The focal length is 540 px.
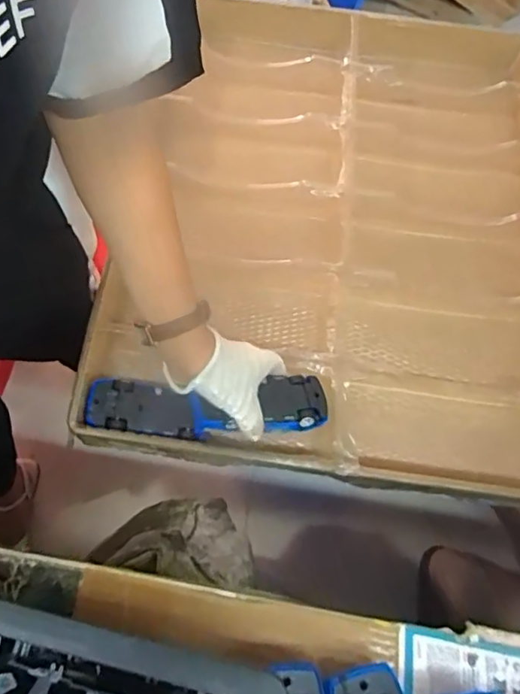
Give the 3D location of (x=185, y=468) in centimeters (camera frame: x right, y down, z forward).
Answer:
(-16.0, 24.3, 116.4)

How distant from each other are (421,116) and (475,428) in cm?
44.2

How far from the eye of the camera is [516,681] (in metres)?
0.438

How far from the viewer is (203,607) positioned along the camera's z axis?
43.3 centimetres

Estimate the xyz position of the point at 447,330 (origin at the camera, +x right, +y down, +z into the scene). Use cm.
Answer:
(22.9, -2.6, 69.4)

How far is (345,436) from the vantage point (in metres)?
0.567

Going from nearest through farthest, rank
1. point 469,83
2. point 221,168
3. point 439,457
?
1. point 439,457
2. point 221,168
3. point 469,83

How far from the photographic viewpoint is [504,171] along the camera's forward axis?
29.88 inches

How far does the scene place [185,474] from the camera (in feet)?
3.806

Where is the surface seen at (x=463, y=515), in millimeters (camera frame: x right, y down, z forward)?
(392, 318, 1160)

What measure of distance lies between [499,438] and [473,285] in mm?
176

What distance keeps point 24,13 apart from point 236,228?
489 mm

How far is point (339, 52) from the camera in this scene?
29.07 inches

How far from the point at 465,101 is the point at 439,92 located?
0.041 meters

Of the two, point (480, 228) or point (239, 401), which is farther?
point (480, 228)

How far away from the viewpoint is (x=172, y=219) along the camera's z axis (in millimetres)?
417

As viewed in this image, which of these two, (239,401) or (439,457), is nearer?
(239,401)

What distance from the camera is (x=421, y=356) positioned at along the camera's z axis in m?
0.664

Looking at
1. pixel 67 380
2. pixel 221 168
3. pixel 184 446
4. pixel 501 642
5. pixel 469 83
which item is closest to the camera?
pixel 501 642

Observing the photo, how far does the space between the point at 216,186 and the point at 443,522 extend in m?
0.832

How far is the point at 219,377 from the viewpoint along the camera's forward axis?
46.6 centimetres

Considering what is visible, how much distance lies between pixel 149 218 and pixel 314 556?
0.846 m
